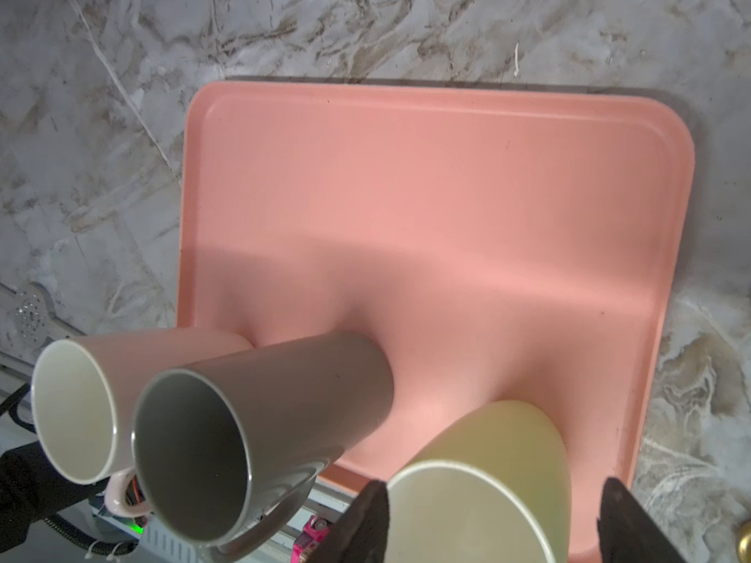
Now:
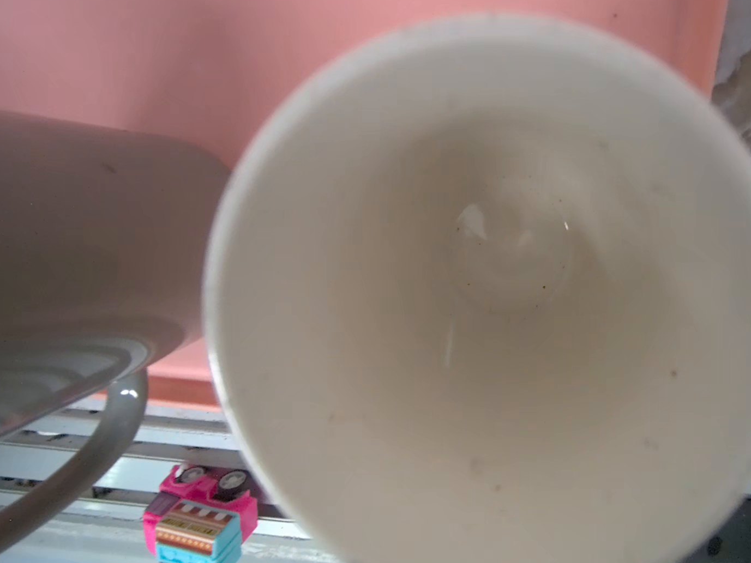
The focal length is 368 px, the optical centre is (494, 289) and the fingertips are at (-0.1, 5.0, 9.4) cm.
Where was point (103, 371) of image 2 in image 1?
[301, 482]
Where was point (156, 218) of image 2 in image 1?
[347, 396]
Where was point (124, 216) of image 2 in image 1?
[335, 400]
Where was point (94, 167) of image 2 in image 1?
[327, 376]
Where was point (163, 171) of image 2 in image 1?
[353, 369]
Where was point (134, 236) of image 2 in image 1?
[336, 408]
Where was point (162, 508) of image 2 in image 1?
[303, 544]
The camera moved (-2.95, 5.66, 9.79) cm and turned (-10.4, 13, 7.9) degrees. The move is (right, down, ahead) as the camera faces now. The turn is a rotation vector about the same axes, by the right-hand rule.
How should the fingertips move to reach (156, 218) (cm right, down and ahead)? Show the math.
Same point in image 1: (347, 396)
Lens distortion: small, but non-square pixels can throw off triangulation
Depth: about 11.0 cm
Right of the camera = (x - centre x) * depth / focal length = (156 - 494) * 11.0 / 368 = -10.1 cm
Down from the camera = (y - centre y) * depth / focal length = (218 - 289) * 11.0 / 368 = -2.1 cm
Offset = (right, down, depth) - fingertips = (-10.1, -2.1, 11.0) - (-0.1, 5.0, 9.4) = (-10.0, -7.1, 1.6) cm
Would closing now pinch that exact spot? no
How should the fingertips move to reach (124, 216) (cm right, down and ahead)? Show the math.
Same point in image 1: (335, 400)
Lens distortion: small, but non-square pixels can throw off triangulation
Depth: about 10.1 cm
Right of the camera = (x - centre x) * depth / focal length = (124 - 494) * 10.1 / 368 = -10.2 cm
Down from the camera = (y - centre y) * depth / focal length = (216 - 289) * 10.1 / 368 = -2.0 cm
Offset = (right, down, depth) - fingertips = (-10.2, -2.0, 10.1) - (-0.1, 5.0, 9.4) = (-10.1, -7.0, 0.7) cm
Would closing now pinch that exact spot? no
